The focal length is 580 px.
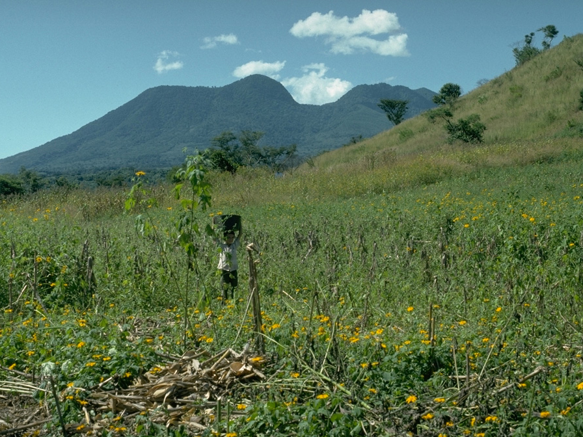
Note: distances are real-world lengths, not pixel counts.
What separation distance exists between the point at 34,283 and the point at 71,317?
1.59 feet

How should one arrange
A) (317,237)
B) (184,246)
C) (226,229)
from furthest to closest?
(317,237) → (226,229) → (184,246)

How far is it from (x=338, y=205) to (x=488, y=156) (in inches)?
381

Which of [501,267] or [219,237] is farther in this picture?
[501,267]

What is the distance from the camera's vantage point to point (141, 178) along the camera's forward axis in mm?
3991

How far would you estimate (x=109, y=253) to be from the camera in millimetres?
7208

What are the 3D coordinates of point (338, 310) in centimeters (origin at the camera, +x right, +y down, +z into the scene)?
(39, 77, 482)

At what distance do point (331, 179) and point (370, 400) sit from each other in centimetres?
1536

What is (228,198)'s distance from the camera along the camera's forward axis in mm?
16493

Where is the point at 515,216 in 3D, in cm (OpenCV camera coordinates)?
(338, -2, 864)

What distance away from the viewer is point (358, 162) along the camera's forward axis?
880 inches

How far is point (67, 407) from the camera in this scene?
10.9ft

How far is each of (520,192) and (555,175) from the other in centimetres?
368

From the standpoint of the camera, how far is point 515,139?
2890 cm

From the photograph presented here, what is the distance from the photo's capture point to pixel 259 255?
6.99 m

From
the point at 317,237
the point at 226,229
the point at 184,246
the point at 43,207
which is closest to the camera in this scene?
the point at 184,246

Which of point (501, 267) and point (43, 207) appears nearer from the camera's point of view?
point (501, 267)

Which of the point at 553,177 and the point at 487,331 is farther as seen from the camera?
the point at 553,177

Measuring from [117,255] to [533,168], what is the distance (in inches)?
580

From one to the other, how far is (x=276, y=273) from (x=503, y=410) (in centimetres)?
402

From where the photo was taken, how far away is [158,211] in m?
14.1

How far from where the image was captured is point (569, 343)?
392cm

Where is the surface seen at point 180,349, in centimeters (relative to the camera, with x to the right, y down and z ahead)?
(-79, 93, 412)
